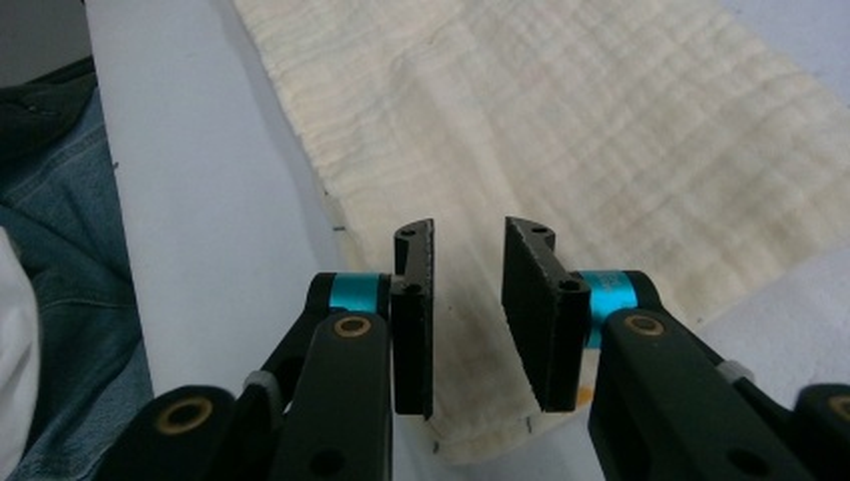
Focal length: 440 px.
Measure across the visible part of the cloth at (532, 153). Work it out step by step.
True size ≈ 12.6 cm
Opposite edges: (353, 233), (768, 48)
Size in pixels = √((768 - 353)² + (233 - 48)²) = 454 px
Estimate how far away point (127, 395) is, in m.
0.215
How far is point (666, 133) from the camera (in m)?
0.119
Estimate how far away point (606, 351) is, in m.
0.067
